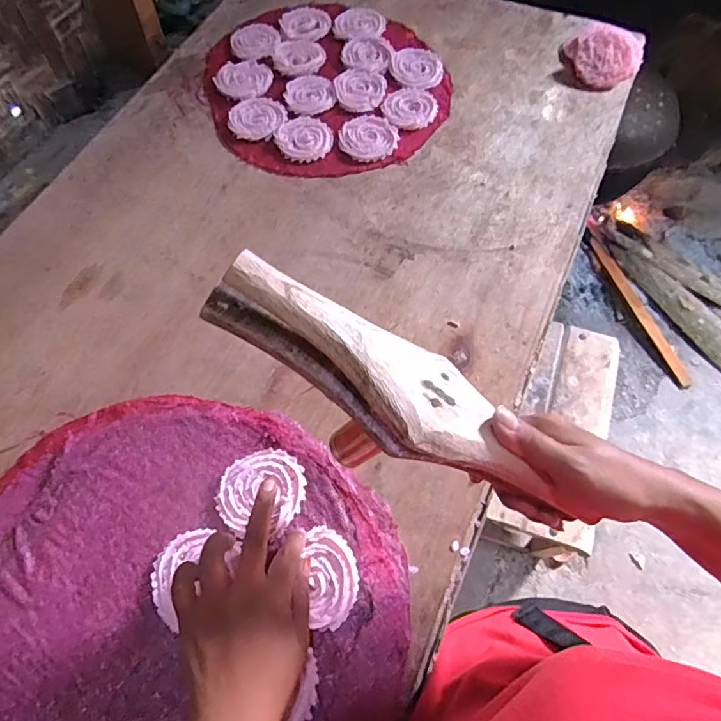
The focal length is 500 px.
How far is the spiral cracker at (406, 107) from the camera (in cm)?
68.7
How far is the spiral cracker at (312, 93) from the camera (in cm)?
70.3
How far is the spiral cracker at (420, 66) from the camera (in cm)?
71.6
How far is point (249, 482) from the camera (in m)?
0.457
